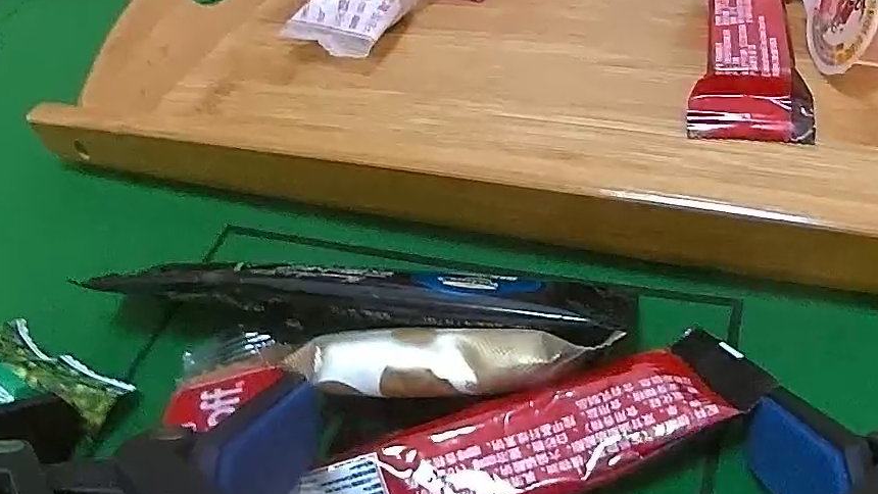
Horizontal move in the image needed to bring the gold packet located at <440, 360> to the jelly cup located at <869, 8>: right.
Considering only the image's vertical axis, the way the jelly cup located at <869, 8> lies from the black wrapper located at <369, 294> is up.
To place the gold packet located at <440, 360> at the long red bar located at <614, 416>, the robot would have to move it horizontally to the right in the image.
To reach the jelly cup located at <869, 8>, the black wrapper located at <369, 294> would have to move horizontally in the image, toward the right.
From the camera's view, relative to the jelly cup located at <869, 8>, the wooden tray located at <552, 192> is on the left.
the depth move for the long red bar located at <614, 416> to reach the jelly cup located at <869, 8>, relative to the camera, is farther
